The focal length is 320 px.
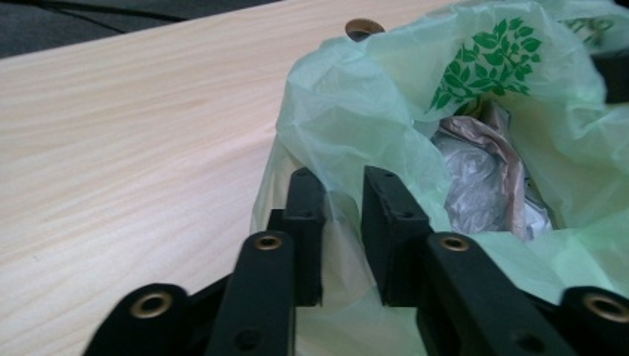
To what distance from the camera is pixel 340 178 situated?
0.107 metres

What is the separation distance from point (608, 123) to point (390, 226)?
0.147 m

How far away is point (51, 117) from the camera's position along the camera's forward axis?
267mm

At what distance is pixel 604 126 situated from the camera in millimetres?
154

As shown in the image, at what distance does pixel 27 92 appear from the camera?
10.91 inches

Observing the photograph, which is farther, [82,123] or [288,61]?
[288,61]

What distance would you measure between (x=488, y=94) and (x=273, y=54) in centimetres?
22.4

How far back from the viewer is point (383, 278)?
0.082 meters

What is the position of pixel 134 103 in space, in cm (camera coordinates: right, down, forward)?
(-16.0, -6.6, 28.6)

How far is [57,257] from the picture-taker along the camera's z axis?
0.709 ft

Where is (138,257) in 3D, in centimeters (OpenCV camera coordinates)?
(-12.2, 5.6, 22.3)

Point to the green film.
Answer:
(341,200)

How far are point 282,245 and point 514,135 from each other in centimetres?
18.7

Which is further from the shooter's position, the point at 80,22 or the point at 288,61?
the point at 80,22

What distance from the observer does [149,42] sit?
1.065 feet

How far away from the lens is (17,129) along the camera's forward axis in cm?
25.9

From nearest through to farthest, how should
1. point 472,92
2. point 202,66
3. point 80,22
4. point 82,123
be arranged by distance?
point 472,92, point 82,123, point 202,66, point 80,22

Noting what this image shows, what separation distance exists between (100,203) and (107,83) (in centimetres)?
12.3
